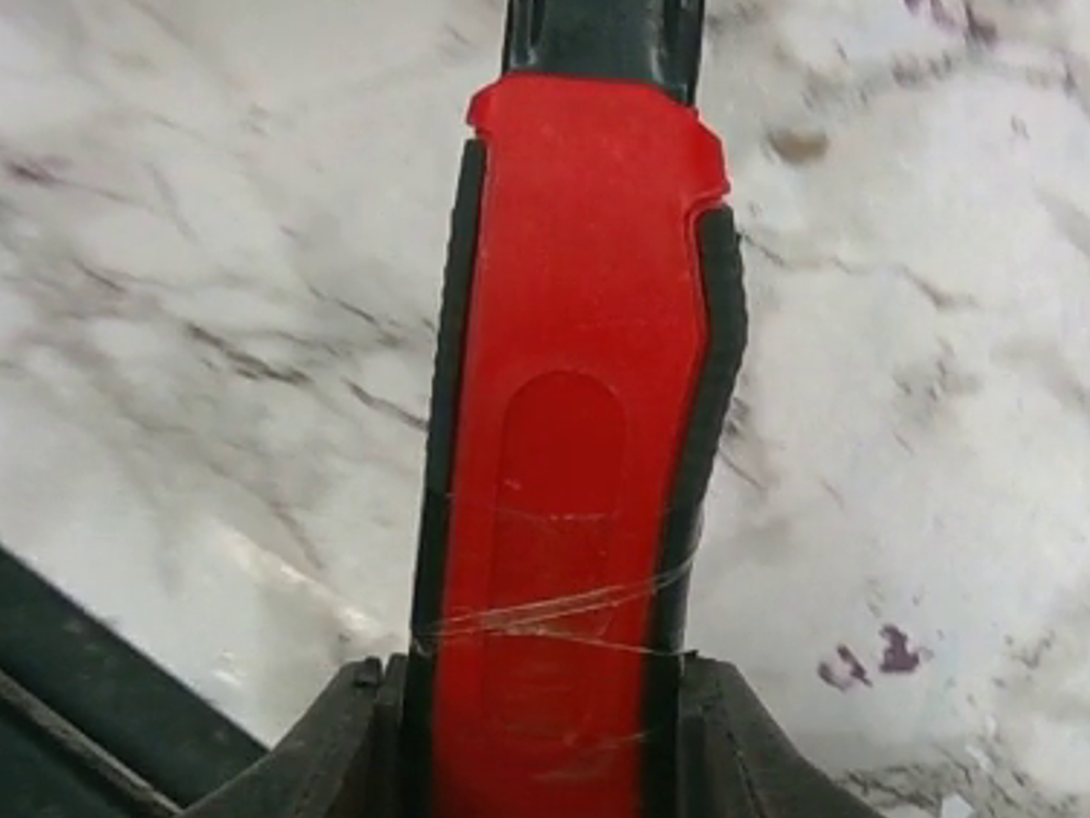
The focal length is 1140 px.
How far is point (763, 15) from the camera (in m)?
0.235
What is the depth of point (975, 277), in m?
0.226
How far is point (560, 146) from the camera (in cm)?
11.3
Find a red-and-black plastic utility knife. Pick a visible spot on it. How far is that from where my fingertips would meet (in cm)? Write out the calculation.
Where the fingertips would meet: at (558, 694), depth ≈ 14.9 cm
Red-and-black plastic utility knife: at (589, 317), depth ≈ 11.5 cm
Forward = object depth - fingertip depth = 11.5 - 14.9 = -3.4 cm
Right of the fingertips ≈ 0.4 cm
Down from the fingertips ≈ -4.2 cm
Straight-line distance = √(forward² + right² + down²) = √((-3.4)² + 0.4² + (-4.2)²) = 5.4 cm
